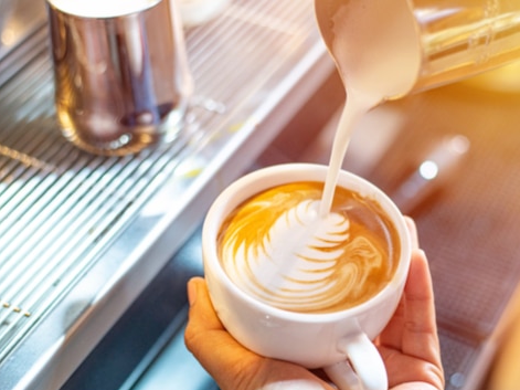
* **the white cup rim est. width:** 9.6 cm.
* **the brown coffee liquid width across:** 8.4 cm.
* **Euclidean distance the white cup rim @ (298, 176) to the white ceramic cup @ (308, 329):** 9.8 cm.
